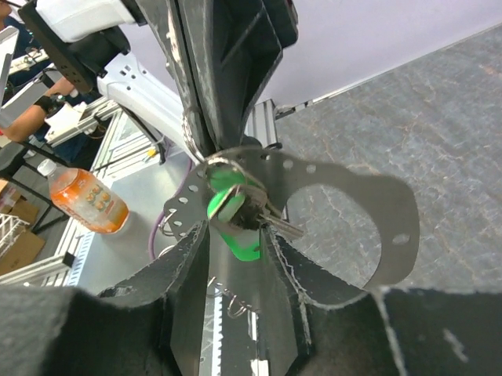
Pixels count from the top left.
Operator: If this photo were mirrored horizontally, would the green key at 242,238 appear to the left or right of the orange bottle at 88,200?
Robot: left
Operator: When painting this scene from back to front, would the orange bottle at 88,200 be painted before the green key at 242,238?
Robot: yes
Operator: If a curtain were drawn across the photo starting from the right edge, would the orange bottle at 88,200 be hidden before the centre is?
Robot: no
Operator: If a flash went off at the camera, which object would its light reach first, the green key at 242,238 or the orange bottle at 88,200?
Robot: the green key
